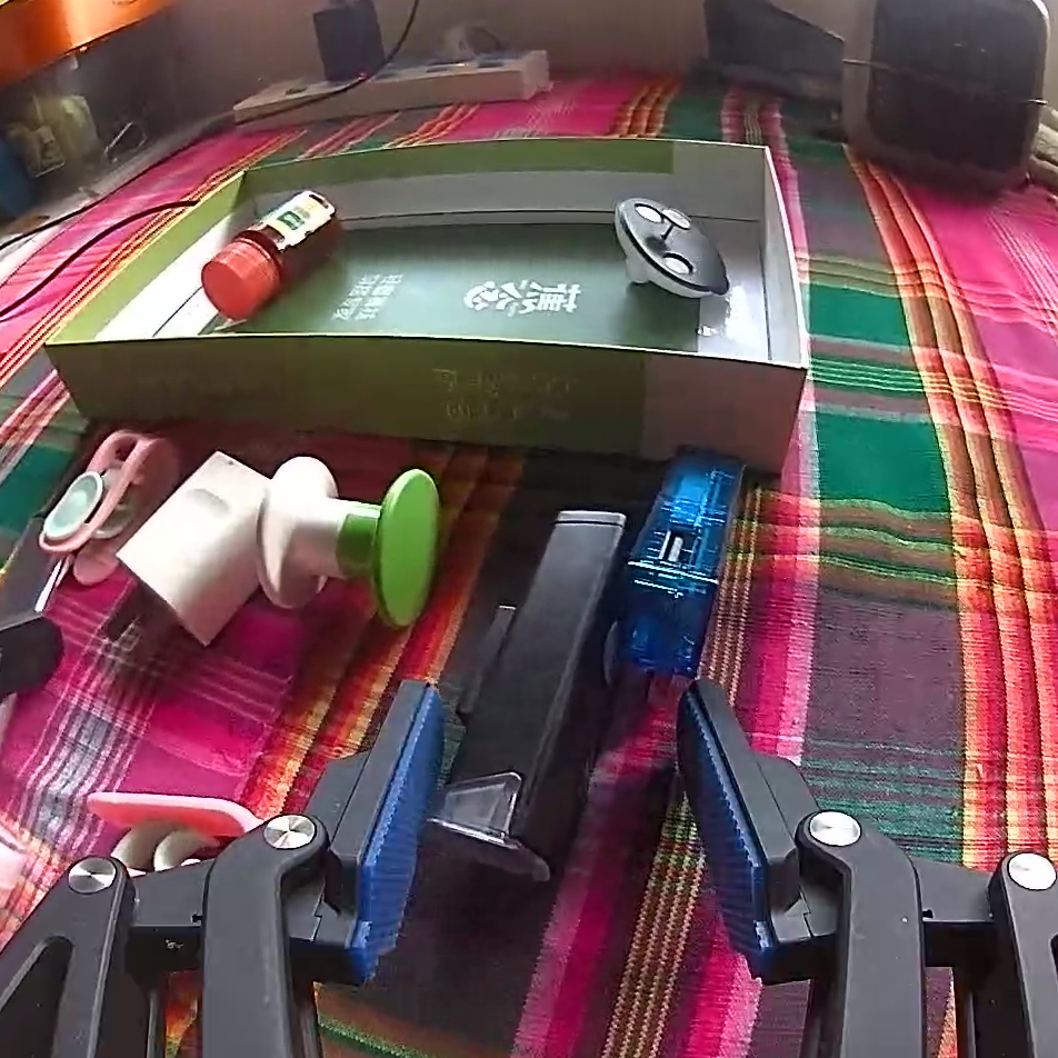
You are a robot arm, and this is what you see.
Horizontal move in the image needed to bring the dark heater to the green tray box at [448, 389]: left.
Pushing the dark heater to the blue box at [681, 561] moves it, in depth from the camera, closer
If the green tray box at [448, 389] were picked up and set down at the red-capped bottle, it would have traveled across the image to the left.
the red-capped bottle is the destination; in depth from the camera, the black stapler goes farther
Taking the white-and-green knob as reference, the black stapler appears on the right side in the photo.
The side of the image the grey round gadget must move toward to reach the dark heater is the right.
